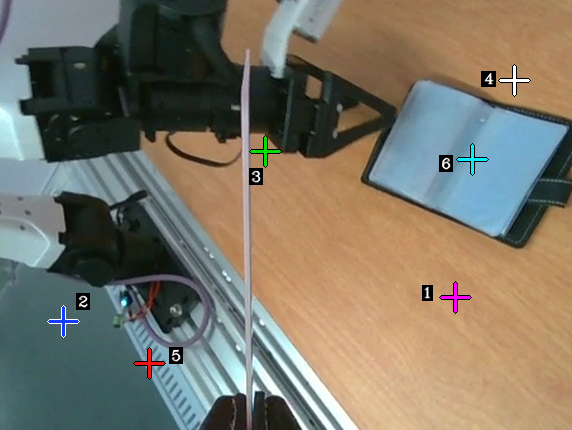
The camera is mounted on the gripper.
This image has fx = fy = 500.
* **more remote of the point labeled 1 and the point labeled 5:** The point labeled 5.
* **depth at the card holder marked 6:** 420mm.
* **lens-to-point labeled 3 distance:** 566mm.
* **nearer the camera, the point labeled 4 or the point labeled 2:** The point labeled 4.
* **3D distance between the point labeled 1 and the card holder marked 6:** 113mm.
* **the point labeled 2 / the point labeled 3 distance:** 410mm.
